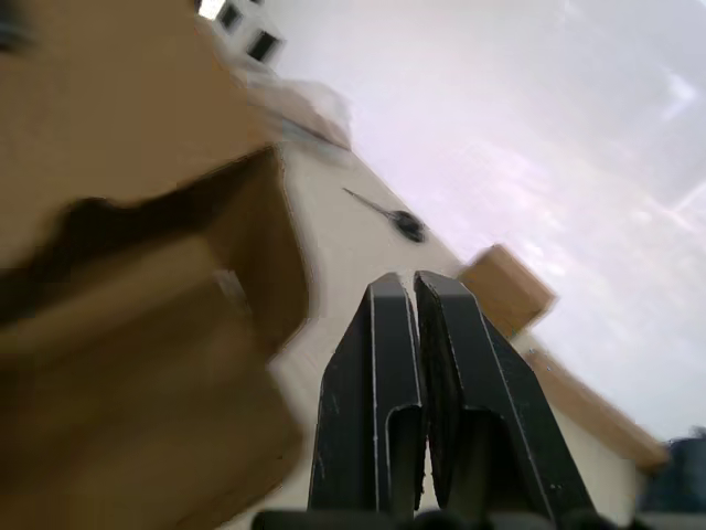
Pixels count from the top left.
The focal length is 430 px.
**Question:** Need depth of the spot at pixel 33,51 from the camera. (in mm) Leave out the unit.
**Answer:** 95

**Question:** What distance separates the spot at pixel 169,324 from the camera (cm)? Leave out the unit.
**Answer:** 11.3

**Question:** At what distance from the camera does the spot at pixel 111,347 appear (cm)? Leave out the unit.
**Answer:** 10.9

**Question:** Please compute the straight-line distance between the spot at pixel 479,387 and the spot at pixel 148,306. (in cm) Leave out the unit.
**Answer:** 8.3

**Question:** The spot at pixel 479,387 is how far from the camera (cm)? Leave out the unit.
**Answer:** 6.3

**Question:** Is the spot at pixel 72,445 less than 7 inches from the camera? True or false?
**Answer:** True

